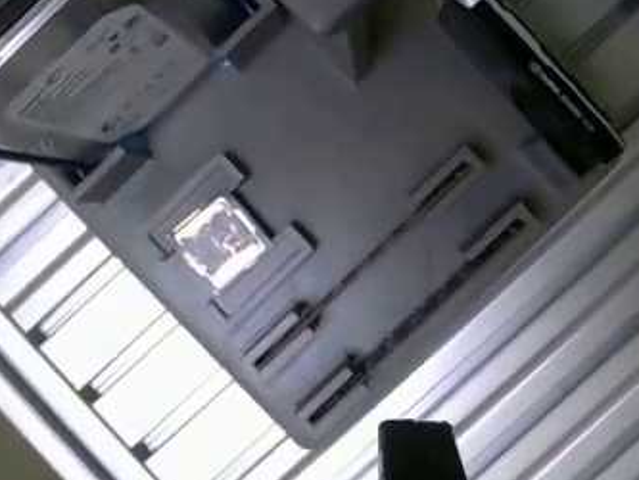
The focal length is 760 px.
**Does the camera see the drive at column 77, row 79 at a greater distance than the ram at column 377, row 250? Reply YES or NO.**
NO

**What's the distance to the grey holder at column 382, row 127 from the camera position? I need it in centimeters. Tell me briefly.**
Approximately 36.4 cm.

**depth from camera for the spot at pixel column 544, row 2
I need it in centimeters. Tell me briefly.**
Roughly 36.2 cm.

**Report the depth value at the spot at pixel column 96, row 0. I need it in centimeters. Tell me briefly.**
24.1 cm, roughly.

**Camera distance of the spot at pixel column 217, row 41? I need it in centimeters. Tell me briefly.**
About 34.3 cm from the camera.

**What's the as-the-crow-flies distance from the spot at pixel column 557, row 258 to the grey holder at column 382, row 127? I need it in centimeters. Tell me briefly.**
Around 10.7 cm.

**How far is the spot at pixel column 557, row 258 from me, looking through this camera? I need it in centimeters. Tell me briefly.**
Around 36.9 cm.

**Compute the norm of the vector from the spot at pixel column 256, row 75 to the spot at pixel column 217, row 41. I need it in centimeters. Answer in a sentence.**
It comes to 3.0 cm.

